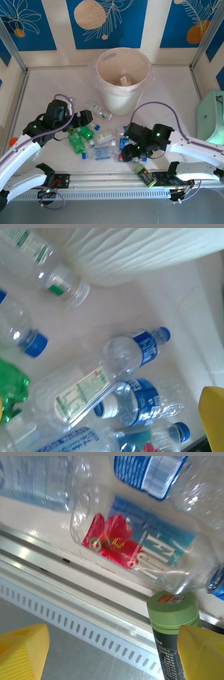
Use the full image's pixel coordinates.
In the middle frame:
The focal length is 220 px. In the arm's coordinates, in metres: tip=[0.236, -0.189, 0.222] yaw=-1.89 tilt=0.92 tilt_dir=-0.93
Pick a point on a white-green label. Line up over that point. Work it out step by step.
White-green label: at (67, 398)
Going straight down, the gripper lands at: (5, 386)
Error right in the image ≈ 0.066 m
Error up in the image ≈ -0.014 m
Image right, in the arm's axes = (cos(yaw), sin(yaw)) = (cos(-1.89), sin(-1.89)) = (-0.314, -0.949)
Image up, in the arm's axes = (-sin(yaw), cos(yaw)) = (0.949, -0.314)
Move = error right × image right + error up × image up = 0.066 × (-0.314, -0.949) + (-0.014) × (0.949, -0.314) = (-0.034, -0.058) m
New position = tip + move = (0.236, -0.189) + (-0.034, -0.058) = (0.202, -0.247) m
Length of the move = √((-0.034)² + (-0.058)²) = 0.067 m
Lined up already (within 0.02 m)? 0.067 ≥ 0.02, so no
